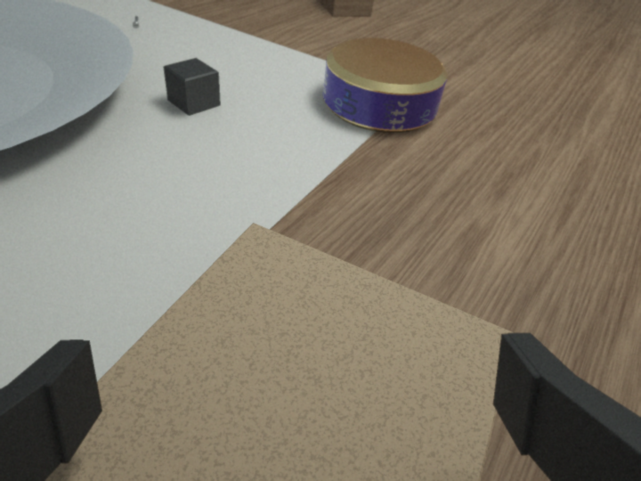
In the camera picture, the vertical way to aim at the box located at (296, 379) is down.
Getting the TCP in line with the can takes 1.9 inches right and 2.9 inches up.
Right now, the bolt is 15.5 inches from the gripper tips.
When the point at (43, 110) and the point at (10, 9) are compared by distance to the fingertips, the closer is the point at (43, 110).
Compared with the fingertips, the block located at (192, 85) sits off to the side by 2.9 inches left.
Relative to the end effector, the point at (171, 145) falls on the left.
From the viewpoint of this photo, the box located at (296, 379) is 6.4 inches away.
